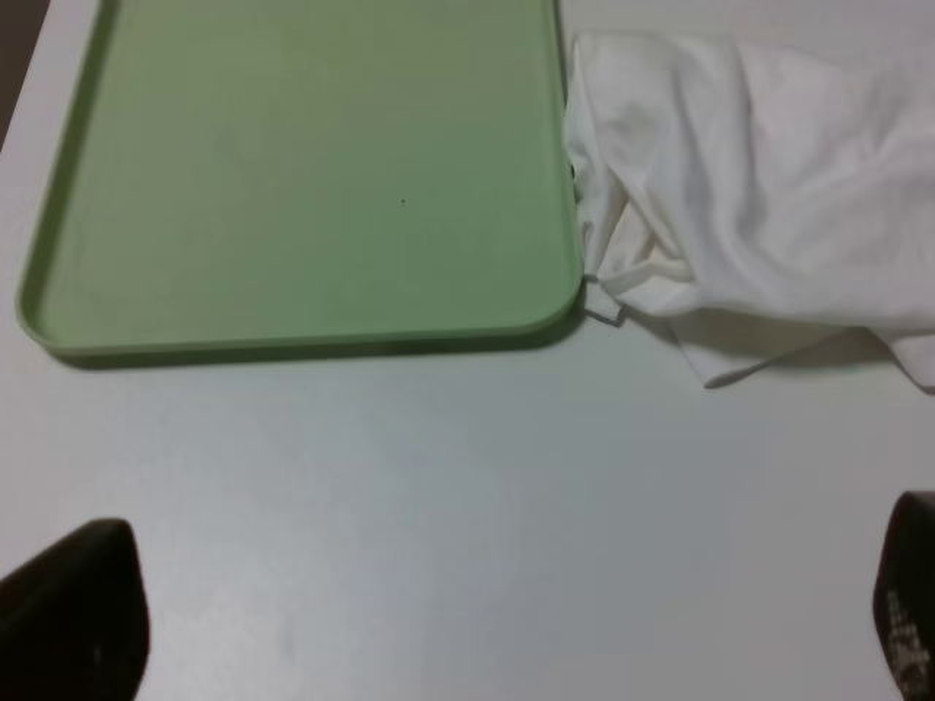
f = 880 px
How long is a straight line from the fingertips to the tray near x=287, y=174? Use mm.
328

